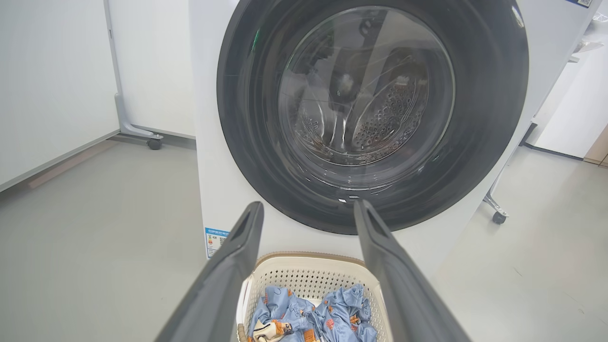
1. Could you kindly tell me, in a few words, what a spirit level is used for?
Checking whether a surface is level
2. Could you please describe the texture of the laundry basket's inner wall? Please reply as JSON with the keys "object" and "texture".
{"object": "laundry basket", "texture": "perforated with small holes"}
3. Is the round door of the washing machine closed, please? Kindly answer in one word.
Yes
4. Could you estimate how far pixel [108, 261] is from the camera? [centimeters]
46.9 cm
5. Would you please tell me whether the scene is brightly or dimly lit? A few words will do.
Brightly lit
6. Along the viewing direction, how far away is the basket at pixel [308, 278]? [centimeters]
43.9 cm
